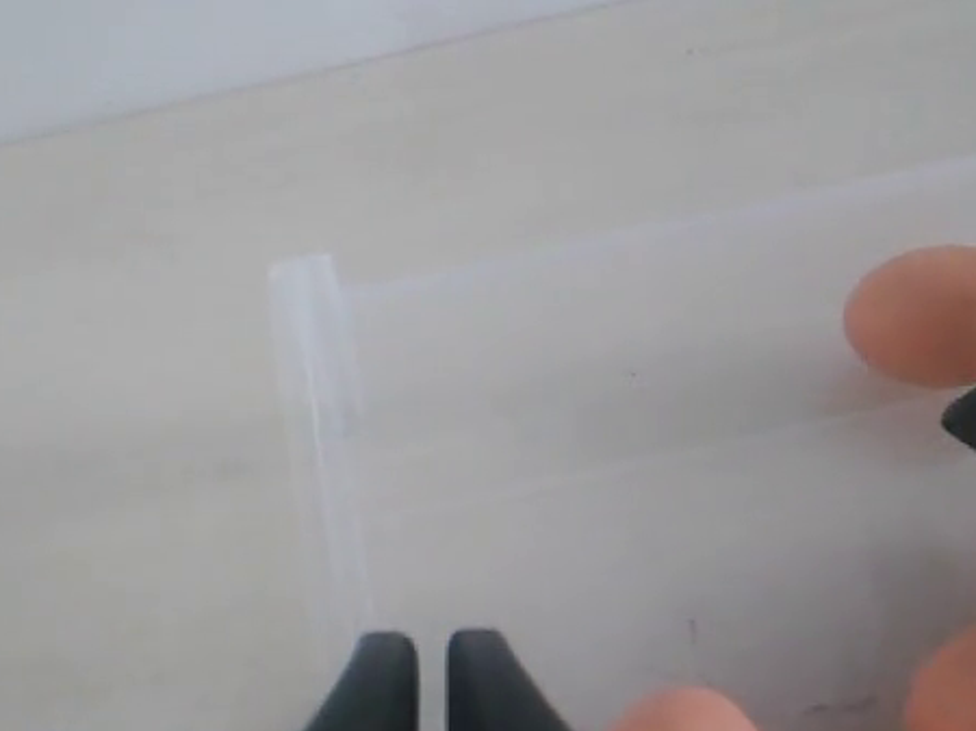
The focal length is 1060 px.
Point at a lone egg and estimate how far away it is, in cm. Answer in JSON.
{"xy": [948, 315], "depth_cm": 31.4}
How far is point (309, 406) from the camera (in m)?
0.382
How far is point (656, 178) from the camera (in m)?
0.425
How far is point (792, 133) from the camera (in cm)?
42.9
